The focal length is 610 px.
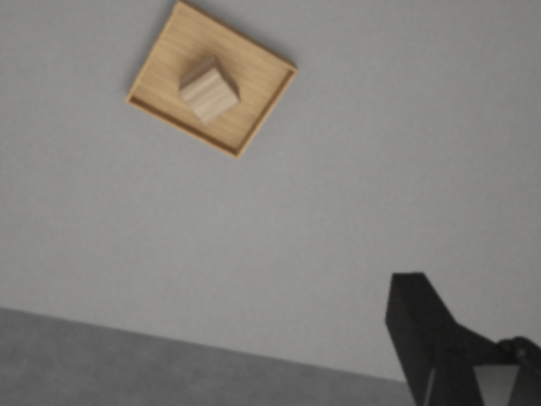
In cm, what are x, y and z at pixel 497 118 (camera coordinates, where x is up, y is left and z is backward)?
(7.7, -20.5, -56.8)

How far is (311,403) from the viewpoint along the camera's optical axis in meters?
1.723

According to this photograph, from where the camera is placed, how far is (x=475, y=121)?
567 millimetres

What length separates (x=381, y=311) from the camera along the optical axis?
684 mm

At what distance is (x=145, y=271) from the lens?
62.6 cm

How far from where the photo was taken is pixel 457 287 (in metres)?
0.675

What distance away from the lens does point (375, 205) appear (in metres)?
0.607

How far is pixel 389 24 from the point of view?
51.1cm

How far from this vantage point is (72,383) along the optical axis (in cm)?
160.3

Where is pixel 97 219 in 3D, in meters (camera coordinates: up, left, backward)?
(-0.016, 0.170, -0.586)

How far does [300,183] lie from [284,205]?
0.029m

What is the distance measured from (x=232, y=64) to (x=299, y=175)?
0.128 m

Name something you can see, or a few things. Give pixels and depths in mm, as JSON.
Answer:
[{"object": "tray", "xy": [238, 57], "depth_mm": 510}, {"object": "block", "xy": [208, 89], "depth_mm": 484}]
